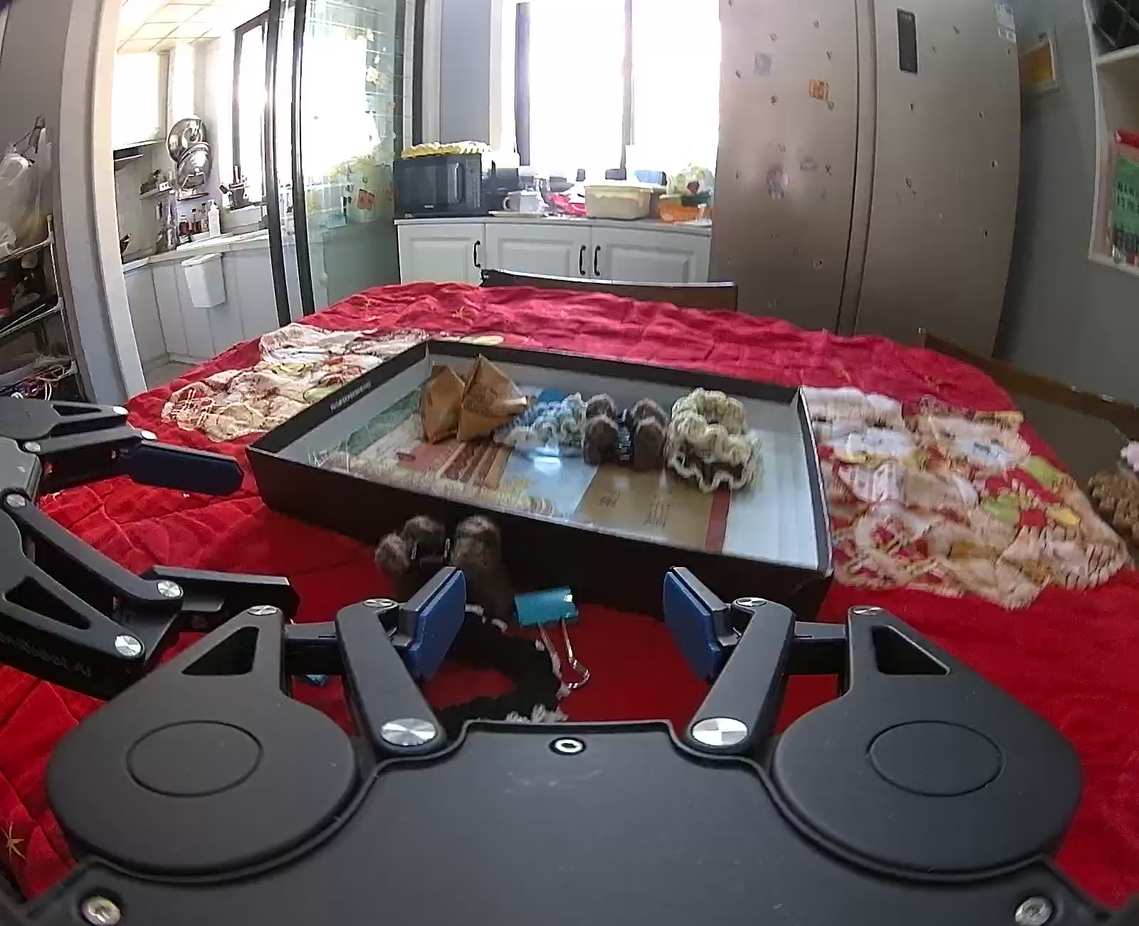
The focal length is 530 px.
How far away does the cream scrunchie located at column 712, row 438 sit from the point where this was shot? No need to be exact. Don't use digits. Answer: thirty centimetres
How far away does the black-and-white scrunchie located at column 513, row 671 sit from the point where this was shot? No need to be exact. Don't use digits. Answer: nineteen centimetres
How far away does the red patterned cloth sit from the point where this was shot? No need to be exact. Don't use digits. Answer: nineteen centimetres
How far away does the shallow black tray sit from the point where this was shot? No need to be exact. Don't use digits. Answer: twenty-two centimetres
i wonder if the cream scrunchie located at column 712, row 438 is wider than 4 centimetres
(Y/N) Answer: Y
